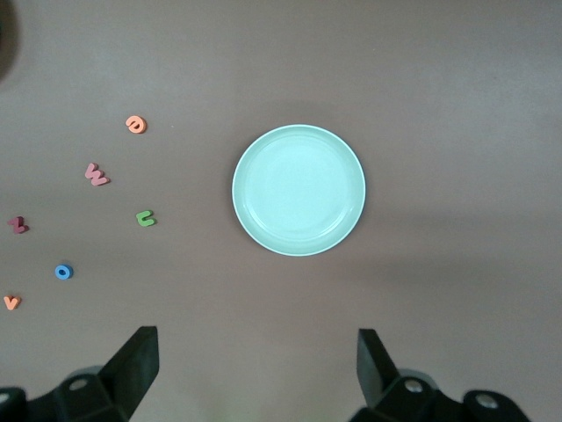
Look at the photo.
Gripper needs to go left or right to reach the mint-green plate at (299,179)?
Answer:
Right
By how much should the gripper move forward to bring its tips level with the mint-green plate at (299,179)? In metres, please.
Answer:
About 0.367 metres
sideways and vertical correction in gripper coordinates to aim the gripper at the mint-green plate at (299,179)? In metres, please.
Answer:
0.040 metres to the right, 0.067 metres up
